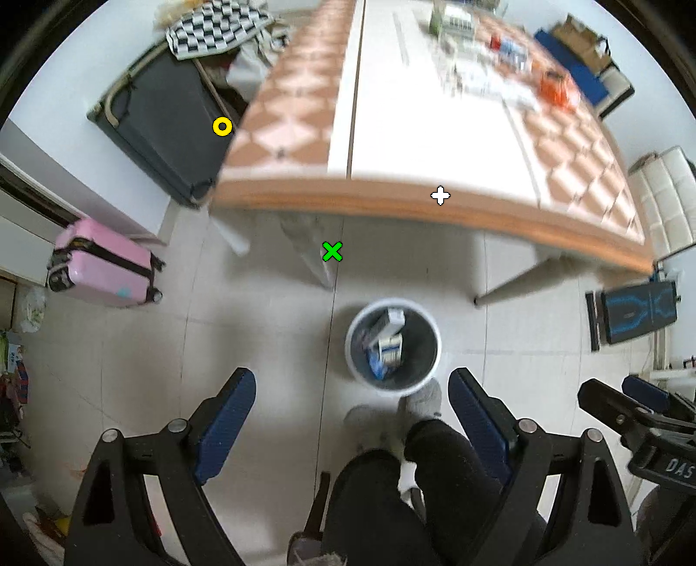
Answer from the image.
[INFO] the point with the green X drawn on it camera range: 96.8 centimeters
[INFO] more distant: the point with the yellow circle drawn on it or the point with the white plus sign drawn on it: The point with the yellow circle drawn on it
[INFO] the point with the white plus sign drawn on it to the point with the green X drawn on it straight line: 75.3 centimeters
